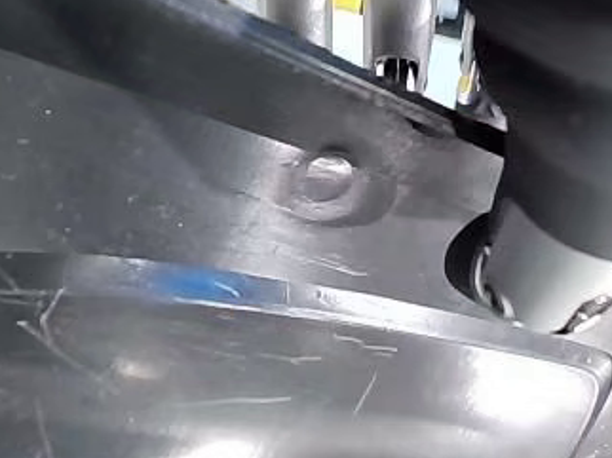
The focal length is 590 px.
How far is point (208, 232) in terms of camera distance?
0.11 m

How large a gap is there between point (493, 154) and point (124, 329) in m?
0.08

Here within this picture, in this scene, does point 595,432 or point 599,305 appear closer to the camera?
point 599,305

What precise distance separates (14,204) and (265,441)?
8.0 centimetres

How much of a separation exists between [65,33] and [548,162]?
69 mm

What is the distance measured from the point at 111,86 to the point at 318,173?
0.04 metres

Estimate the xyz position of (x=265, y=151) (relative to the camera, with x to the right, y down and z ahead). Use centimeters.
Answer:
(-0.7, -1.4, 10.5)

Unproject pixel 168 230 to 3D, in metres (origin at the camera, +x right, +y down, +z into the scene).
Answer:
(-0.025, 0.000, 0.112)

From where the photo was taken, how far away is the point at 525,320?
97mm

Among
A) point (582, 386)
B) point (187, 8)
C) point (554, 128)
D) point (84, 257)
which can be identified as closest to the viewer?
point (554, 128)

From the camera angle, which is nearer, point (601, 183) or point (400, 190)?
point (601, 183)

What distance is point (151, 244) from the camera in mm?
113

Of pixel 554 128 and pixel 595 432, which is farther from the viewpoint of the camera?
pixel 595 432

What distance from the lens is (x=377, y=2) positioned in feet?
0.43

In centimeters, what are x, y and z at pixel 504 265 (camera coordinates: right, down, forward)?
(3.0, 0.6, 9.0)

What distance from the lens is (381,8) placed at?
0.429ft

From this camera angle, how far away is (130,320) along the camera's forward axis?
0.397 ft

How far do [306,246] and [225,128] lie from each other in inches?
1.20

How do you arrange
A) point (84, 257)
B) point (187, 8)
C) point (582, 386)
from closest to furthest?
point (187, 8) < point (84, 257) < point (582, 386)

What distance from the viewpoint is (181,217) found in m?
0.11

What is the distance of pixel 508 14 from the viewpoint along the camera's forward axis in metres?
0.06

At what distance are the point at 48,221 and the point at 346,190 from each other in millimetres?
53

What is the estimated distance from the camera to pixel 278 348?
0.433 feet
